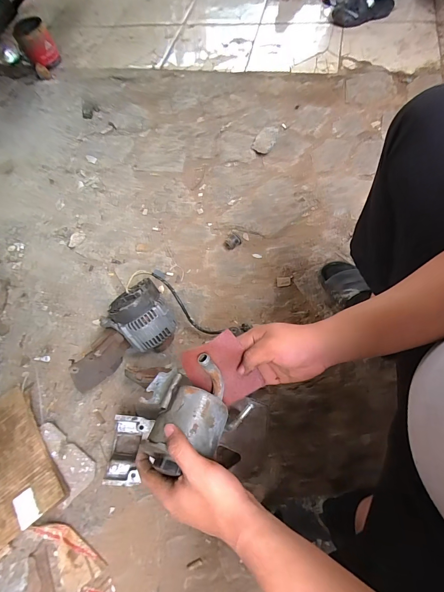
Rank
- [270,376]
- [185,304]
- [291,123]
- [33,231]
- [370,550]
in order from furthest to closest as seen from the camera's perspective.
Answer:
[291,123], [33,231], [185,304], [370,550], [270,376]

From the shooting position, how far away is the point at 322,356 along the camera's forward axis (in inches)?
15.27

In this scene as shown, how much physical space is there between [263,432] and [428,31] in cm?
152.9

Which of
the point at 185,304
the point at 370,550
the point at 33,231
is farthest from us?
the point at 33,231

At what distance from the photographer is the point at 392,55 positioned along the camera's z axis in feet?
3.68

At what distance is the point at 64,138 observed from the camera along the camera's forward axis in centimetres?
114.5

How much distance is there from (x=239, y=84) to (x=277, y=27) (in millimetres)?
418

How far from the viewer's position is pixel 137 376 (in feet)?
2.27

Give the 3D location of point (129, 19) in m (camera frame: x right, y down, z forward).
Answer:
(-0.426, -1.273, 1.394)

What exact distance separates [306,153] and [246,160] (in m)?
0.21

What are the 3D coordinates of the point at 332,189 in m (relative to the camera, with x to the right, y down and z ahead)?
(0.350, -0.336, 0.938)

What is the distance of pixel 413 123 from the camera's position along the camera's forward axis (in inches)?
15.80

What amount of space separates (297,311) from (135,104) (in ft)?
3.42

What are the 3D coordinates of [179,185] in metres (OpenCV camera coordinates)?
(-0.148, -0.381, 1.041)

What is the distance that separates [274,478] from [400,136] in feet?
2.27

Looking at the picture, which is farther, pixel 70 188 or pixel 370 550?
pixel 70 188

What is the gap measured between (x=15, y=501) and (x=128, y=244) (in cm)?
69.9

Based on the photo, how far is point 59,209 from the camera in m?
1.03

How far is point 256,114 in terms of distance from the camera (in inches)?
44.47

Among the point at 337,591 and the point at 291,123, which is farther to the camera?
the point at 291,123

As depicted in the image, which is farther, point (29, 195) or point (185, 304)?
point (29, 195)

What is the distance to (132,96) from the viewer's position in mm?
1223

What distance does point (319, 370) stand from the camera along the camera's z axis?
1.307ft
